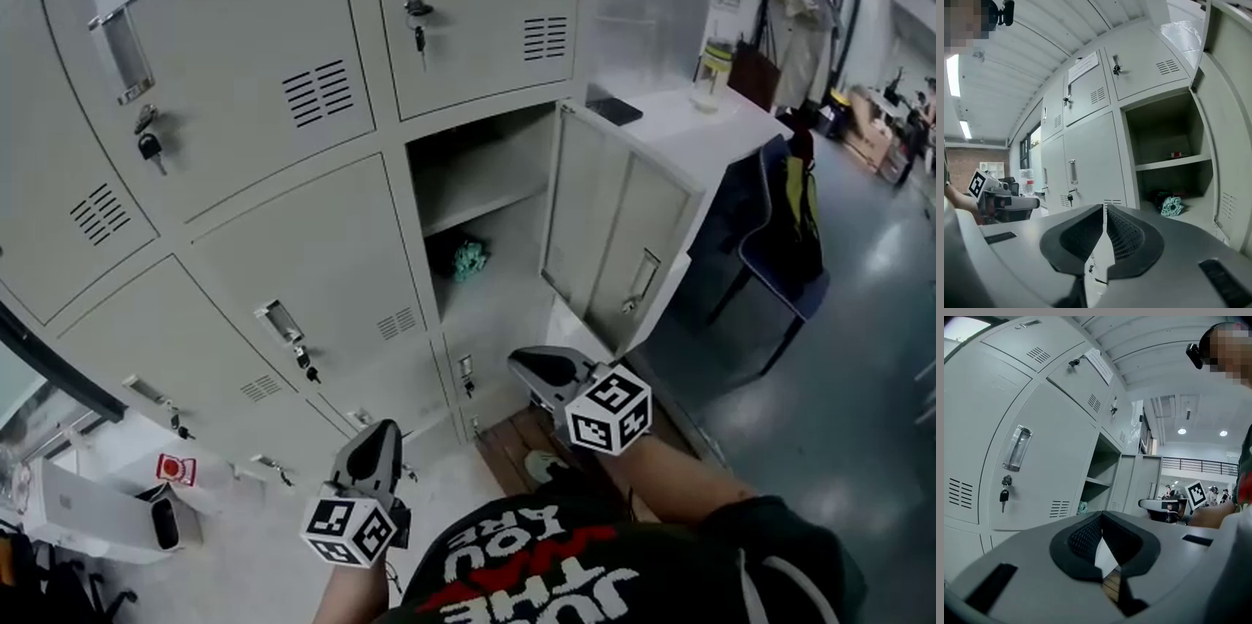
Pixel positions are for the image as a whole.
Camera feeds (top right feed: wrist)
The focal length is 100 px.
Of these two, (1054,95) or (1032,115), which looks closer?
(1054,95)

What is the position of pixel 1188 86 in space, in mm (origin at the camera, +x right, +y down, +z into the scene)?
(274, -214, 195)

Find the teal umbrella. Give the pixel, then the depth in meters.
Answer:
(1170, 205), 0.276 meters

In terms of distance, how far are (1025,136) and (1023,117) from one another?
1079 millimetres

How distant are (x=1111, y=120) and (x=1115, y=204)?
30.3cm

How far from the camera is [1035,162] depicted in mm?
2586

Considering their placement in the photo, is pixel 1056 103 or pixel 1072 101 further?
pixel 1056 103

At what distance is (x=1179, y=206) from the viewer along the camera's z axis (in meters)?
0.262

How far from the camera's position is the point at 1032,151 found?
273.5 cm

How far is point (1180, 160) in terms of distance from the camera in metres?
0.253

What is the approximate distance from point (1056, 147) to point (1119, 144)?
375 millimetres

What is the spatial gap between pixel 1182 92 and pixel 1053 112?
68.2cm

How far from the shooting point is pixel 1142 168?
32.8cm

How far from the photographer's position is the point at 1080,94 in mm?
455

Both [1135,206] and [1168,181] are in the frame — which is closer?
[1135,206]

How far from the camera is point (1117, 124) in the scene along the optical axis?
0.333 metres

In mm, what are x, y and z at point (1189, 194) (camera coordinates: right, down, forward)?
(486, 222, 375)

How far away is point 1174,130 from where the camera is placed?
21.02 inches
